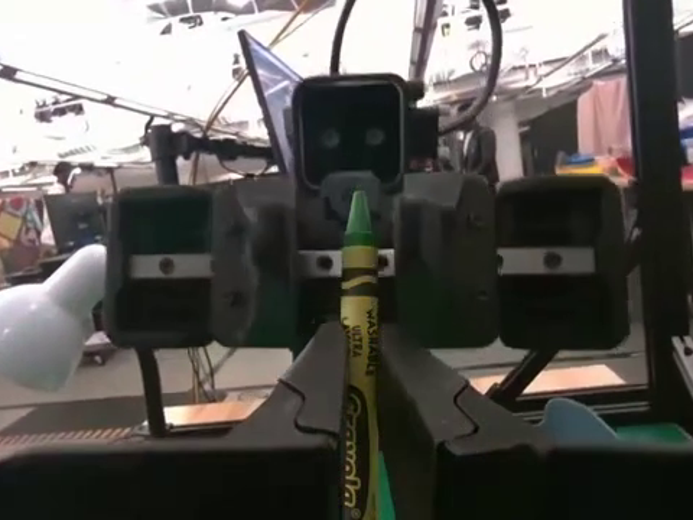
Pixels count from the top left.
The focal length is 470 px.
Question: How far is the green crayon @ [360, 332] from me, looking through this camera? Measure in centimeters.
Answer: 9.9 centimeters

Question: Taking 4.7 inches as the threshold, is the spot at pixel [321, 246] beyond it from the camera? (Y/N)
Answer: Y

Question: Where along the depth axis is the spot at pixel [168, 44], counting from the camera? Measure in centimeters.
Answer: 364.7 centimeters

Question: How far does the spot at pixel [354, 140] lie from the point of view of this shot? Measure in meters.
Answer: 0.195 meters

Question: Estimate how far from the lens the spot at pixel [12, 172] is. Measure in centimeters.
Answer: 423.3 centimeters

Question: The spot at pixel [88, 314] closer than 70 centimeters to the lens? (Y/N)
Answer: Y

